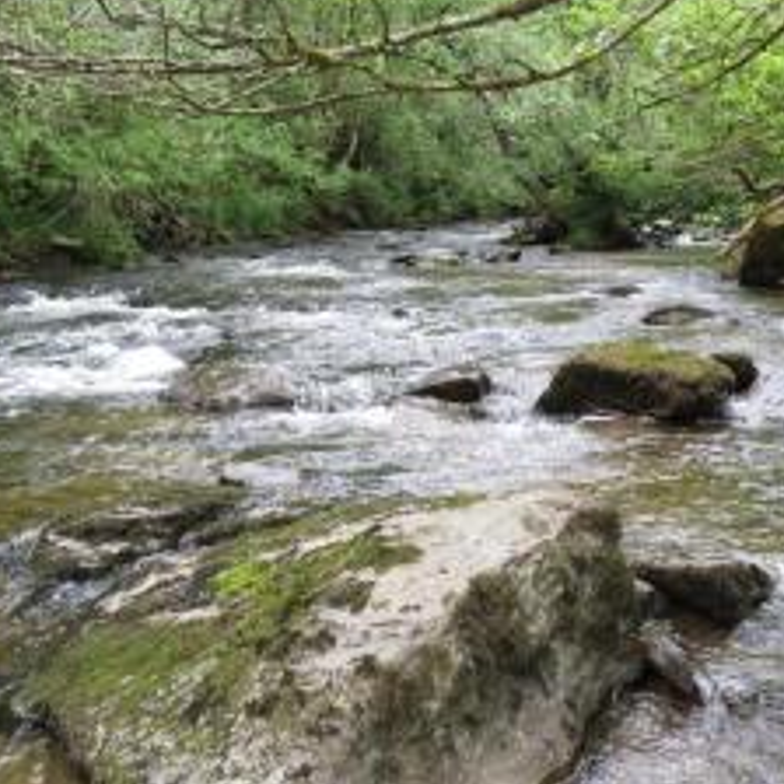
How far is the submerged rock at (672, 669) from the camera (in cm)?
431.6
